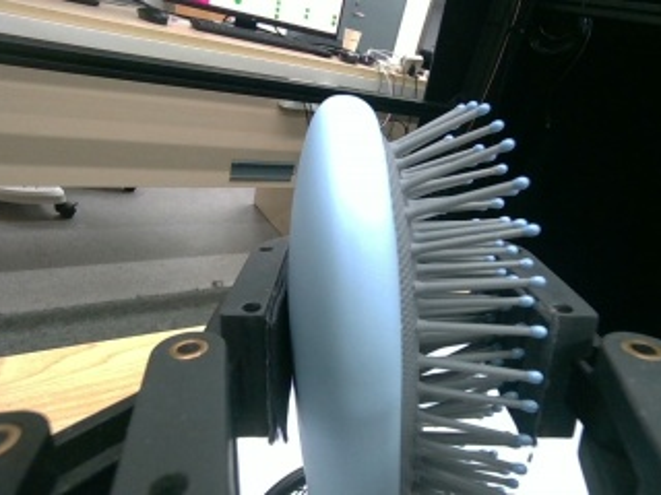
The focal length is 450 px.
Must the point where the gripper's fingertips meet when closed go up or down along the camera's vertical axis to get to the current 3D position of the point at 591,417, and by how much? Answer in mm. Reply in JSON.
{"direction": "down", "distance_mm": 21}

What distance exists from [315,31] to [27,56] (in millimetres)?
1034

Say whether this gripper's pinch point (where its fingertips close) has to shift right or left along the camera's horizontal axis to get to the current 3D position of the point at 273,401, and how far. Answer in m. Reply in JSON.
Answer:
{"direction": "left", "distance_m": 0.022}

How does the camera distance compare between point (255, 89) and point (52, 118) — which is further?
point (52, 118)

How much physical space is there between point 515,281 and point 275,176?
140.7 centimetres

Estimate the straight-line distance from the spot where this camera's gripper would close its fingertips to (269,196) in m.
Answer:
1.881

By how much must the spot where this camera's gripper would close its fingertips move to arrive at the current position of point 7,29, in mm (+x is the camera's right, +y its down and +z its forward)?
(-660, -445, 793)

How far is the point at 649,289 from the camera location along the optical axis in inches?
42.68

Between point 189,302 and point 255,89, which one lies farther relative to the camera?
point 189,302

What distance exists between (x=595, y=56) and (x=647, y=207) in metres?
0.421

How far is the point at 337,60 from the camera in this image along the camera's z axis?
4.738ft

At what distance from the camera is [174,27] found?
120.3 cm

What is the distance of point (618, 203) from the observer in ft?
3.747

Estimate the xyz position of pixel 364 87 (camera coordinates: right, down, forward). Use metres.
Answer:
(0.106, -0.498, 1.393)

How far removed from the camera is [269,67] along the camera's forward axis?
124.5cm

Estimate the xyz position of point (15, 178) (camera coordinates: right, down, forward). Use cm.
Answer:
(-77.9, -17.1, 111.7)

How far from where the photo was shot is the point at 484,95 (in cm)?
122.7

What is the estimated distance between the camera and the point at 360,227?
0.072 meters

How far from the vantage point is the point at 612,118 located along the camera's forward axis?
1.139 m

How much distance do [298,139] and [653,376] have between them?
1.404m

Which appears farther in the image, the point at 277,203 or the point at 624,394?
the point at 277,203

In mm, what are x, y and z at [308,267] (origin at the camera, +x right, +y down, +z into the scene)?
(-4, 3, 76)

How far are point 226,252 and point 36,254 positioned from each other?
59.2 cm

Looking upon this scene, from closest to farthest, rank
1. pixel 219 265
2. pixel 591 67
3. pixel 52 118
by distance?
pixel 52 118 → pixel 591 67 → pixel 219 265

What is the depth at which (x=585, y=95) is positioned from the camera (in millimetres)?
1197

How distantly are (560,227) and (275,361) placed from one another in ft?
4.578

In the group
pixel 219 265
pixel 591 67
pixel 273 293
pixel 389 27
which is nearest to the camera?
pixel 273 293
